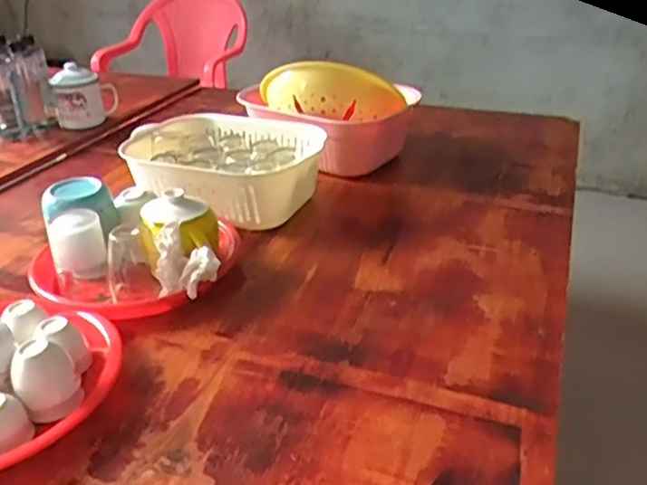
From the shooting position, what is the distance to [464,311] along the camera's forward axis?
72.9 cm

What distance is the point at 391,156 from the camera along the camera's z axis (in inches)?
43.25

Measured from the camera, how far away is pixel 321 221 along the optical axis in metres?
0.96

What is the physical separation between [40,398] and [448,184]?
0.80 meters

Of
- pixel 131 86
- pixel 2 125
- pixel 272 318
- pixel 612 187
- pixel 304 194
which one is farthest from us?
pixel 612 187

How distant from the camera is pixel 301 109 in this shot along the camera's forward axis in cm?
101.8

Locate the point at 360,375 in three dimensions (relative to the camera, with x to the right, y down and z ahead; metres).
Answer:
(0.037, 0.135, 0.640)

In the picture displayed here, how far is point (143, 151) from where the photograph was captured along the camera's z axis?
3.230 feet

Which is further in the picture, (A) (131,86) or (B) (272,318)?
(A) (131,86)

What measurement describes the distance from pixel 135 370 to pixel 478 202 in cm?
57.9

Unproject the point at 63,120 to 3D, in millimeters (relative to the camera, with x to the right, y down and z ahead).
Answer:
(-518, -243, 1265)

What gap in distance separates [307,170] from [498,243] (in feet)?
0.96

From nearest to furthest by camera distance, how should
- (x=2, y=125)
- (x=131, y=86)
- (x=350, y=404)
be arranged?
1. (x=350, y=404)
2. (x=2, y=125)
3. (x=131, y=86)

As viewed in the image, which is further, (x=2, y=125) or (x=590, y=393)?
(x=590, y=393)

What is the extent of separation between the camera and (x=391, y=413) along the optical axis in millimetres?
595

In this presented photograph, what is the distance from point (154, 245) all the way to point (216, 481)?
307mm

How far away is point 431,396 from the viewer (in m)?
0.61

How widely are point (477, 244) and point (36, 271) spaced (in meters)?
0.57

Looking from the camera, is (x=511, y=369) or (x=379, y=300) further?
(x=379, y=300)

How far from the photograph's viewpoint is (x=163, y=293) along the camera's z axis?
73.7 cm

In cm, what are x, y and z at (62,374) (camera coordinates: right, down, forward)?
(-23.9, 12.1, 58.0)

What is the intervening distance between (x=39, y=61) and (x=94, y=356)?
32.49 inches

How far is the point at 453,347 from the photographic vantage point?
0.67m
